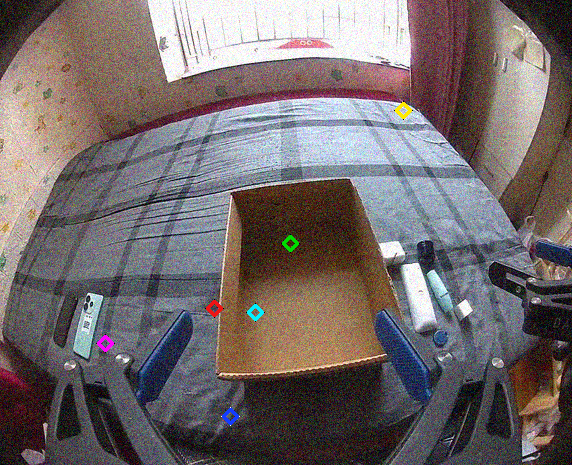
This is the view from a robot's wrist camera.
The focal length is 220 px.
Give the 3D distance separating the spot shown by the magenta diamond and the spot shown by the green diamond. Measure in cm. about 45.5 cm
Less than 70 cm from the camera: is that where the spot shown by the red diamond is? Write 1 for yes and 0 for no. 1
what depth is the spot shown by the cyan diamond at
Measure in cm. about 35.8 cm
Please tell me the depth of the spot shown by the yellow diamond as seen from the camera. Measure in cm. about 74.9 cm
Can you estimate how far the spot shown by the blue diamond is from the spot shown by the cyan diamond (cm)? about 18.0 cm
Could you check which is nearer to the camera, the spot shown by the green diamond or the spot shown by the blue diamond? the spot shown by the blue diamond
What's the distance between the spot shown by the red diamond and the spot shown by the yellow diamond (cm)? about 106.4 cm
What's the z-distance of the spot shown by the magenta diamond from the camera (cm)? about 31.9 cm
